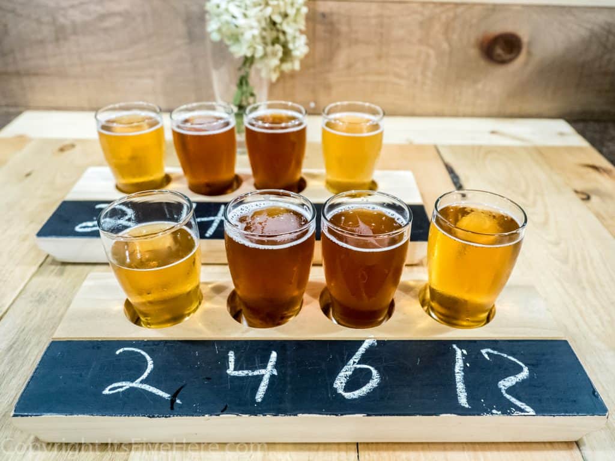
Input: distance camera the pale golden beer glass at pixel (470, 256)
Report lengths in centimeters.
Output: 51.1
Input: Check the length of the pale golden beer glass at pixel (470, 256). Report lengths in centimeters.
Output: 9.3
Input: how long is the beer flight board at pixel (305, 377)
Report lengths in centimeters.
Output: 34.8
